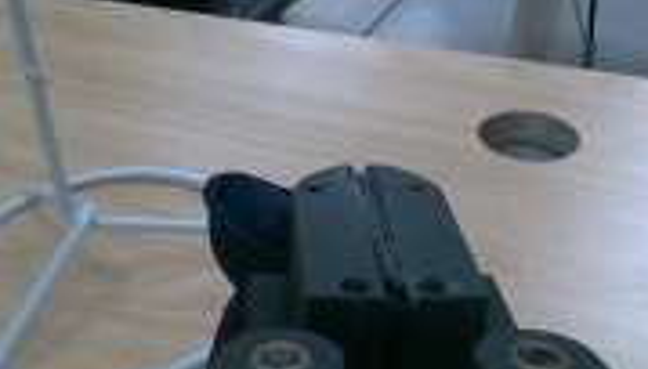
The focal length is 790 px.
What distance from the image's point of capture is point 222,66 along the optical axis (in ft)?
1.51

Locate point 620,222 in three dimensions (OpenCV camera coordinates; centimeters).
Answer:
(12.5, 1.6, 33.7)

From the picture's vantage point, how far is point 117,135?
398 millimetres

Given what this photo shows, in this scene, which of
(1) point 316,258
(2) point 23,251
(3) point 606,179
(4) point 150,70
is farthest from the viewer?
(4) point 150,70

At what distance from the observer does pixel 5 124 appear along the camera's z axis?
1.347 ft

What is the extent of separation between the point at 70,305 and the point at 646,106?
30.3cm

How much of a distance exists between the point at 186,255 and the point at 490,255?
12.3cm

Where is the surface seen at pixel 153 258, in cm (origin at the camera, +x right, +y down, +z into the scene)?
(-6.9, 3.0, 31.9)

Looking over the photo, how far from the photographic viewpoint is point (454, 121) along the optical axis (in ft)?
1.33

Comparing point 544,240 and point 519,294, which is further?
point 544,240

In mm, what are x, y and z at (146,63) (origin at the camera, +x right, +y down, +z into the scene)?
(-106, -72, 467)

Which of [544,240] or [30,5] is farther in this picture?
[30,5]

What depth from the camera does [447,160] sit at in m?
0.38

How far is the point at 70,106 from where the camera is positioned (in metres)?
0.42

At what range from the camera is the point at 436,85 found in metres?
0.44

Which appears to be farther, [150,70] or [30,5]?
[30,5]

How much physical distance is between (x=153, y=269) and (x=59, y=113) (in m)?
0.15

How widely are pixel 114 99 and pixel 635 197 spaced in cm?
27.0

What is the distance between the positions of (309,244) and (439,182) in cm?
27.4

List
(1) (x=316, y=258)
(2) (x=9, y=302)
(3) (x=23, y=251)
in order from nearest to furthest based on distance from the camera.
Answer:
(1) (x=316, y=258) < (2) (x=9, y=302) < (3) (x=23, y=251)

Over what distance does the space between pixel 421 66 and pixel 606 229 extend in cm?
16.3

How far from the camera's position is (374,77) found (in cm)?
44.5

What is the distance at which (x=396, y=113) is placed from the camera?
411 mm
